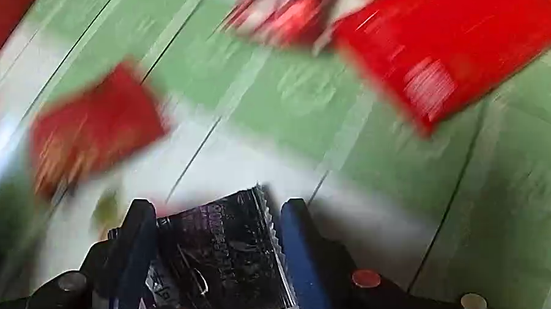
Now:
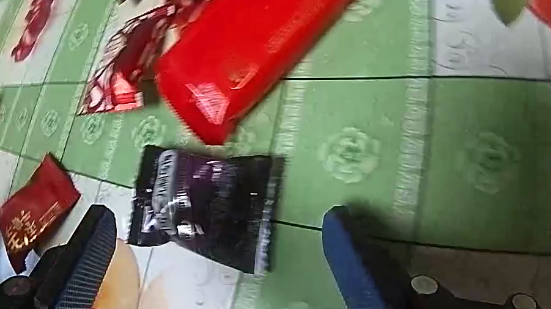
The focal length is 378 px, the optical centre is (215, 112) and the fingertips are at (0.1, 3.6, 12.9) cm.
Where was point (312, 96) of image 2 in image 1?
[512, 121]
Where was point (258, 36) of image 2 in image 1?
[485, 40]
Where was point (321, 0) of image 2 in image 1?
[537, 33]
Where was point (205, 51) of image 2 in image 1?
[425, 27]
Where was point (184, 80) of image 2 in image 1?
[398, 48]
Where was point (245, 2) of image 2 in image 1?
out of view
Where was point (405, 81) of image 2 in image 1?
out of view
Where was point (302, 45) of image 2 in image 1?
[513, 67]
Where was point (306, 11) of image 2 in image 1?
[525, 37]
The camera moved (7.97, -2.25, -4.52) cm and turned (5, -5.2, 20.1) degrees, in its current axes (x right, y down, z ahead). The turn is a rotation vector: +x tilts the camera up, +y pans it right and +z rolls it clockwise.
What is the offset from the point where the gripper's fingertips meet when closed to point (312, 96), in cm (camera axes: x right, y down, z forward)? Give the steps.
Same point in image 1: (512, 121)
Lens distortion: too large to triangulate
Depth by eye ~ 14.5 cm
Right of the camera = (x - centre x) * depth / focal length = (312 - 215) * 14.5 / 378 = 3.7 cm
Down from the camera = (y - centre y) * depth / focal length = (96 - 112) * 14.5 / 378 = -0.6 cm
From the fingertips = (right, down, depth) - fingertips = (3.7, -0.6, 14.5) - (0.1, 3.6, 12.9) = (3.6, -4.2, 1.6) cm
If I closed now, would that point be between the fingertips? no
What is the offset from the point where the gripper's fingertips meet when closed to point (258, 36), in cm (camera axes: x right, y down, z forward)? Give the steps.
Same point in image 1: (485, 40)
Lens distortion: too large to triangulate
Depth by eye ~ 15.3 cm
Right of the camera = (x - centre x) * depth / focal length = (258 - 215) * 15.3 / 378 = 1.7 cm
Down from the camera = (y - centre y) * depth / focal length = (36 - 112) * 15.3 / 378 = -3.1 cm
From the fingertips = (right, down, depth) - fingertips = (1.7, -3.1, 15.3) - (0.1, 3.6, 12.9) = (1.6, -6.7, 2.4) cm
If I closed now, would that point be between the fingertips? no
